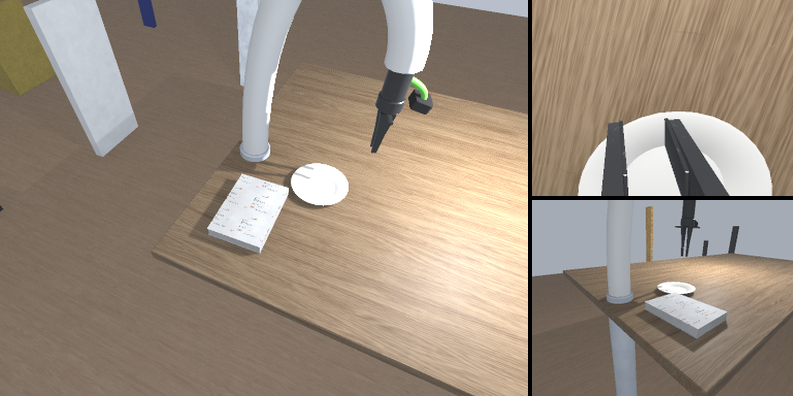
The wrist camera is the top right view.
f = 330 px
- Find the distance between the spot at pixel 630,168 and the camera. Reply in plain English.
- That's 27.9 centimetres.
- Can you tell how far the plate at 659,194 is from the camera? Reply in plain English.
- Roughly 29.1 centimetres.
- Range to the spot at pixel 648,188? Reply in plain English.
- 28.8 centimetres or so.
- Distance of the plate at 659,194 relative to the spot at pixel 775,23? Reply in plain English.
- They're about 16.3 centimetres apart.
